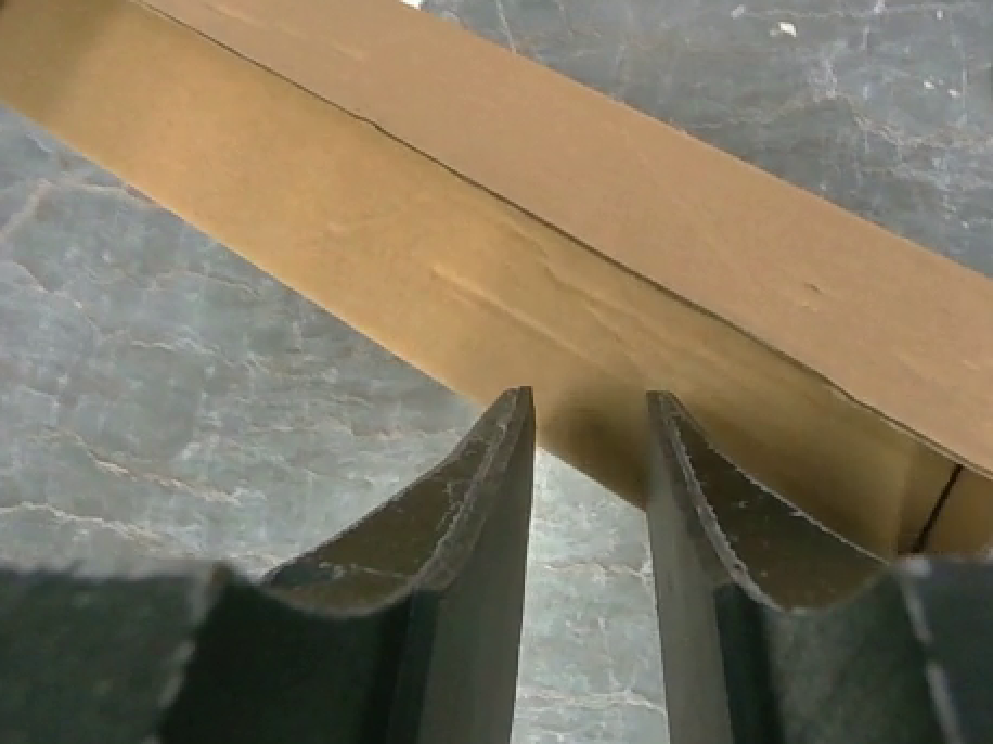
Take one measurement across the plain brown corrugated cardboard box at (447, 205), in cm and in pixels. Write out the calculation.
True span ~ 6.7 cm
Edge pixels: (382, 343), (519, 57)
Apparent span = sqrt((519 - 382)**2 + (343 - 57)**2) = 317 px
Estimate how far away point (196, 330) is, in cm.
38.6
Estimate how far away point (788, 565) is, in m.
0.075
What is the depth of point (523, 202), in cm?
14.3
